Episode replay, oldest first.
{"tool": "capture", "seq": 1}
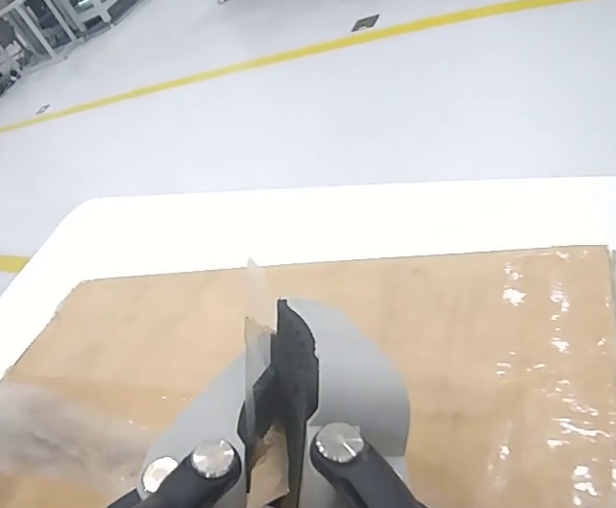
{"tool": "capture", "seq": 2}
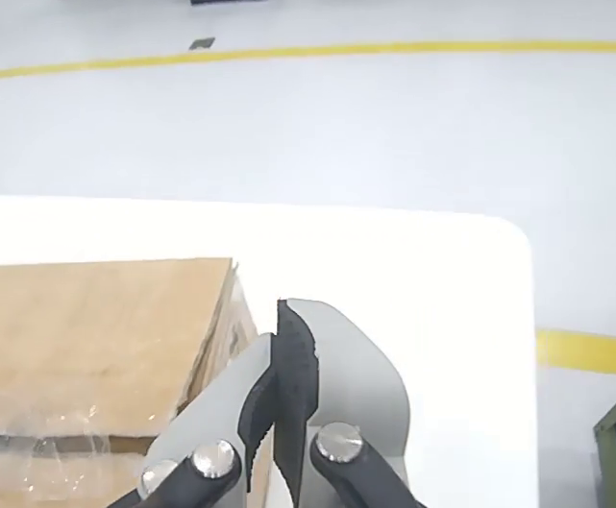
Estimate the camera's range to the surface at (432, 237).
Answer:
about 0.48 metres
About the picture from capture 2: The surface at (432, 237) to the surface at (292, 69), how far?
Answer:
about 1.81 metres
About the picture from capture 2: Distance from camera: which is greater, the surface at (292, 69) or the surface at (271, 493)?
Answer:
the surface at (292, 69)
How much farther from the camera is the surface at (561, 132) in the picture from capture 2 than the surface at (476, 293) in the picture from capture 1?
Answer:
1.45 metres
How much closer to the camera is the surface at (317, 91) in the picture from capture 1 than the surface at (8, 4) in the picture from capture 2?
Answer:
1.22 metres
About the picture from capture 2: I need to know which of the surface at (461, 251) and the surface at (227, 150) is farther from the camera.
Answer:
the surface at (227, 150)
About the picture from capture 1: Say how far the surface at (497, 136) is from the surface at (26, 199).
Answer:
about 2.38 metres
